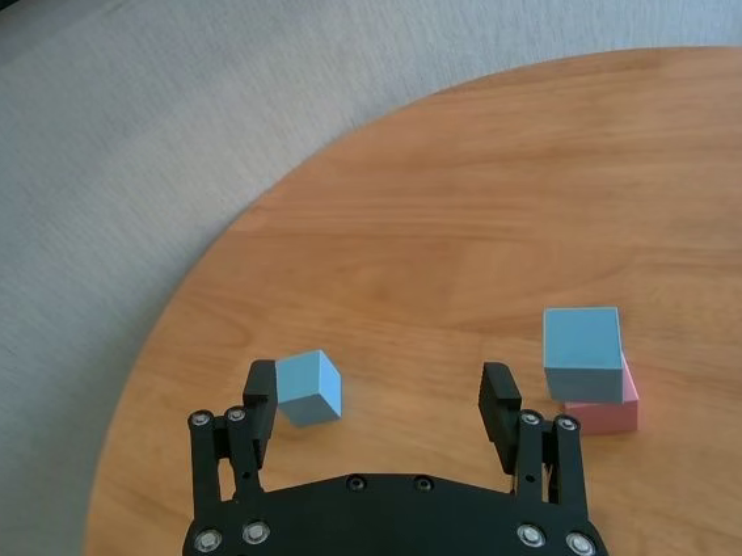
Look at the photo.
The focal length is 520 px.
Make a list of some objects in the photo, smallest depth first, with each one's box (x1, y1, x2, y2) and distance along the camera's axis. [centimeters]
1. blue cube: [543, 307, 624, 403]; 21.3 cm
2. pink cube: [564, 358, 638, 435]; 23.3 cm
3. blue cube: [277, 350, 342, 427]; 29.2 cm

